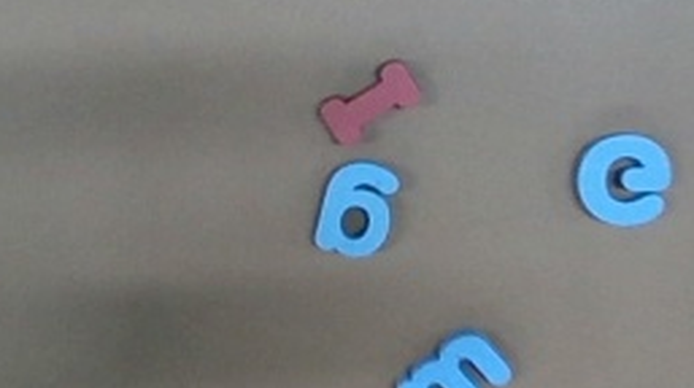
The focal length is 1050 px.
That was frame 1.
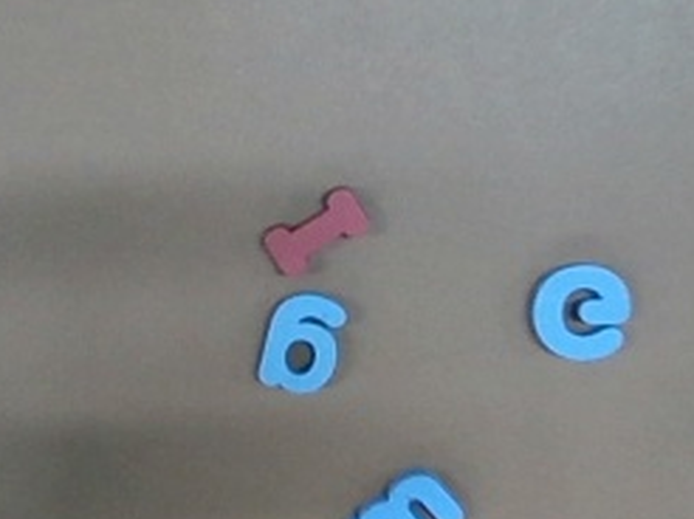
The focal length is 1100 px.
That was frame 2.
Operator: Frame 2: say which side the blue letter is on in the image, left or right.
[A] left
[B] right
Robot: [B] right
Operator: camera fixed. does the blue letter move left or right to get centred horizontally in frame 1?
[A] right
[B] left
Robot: [B] left
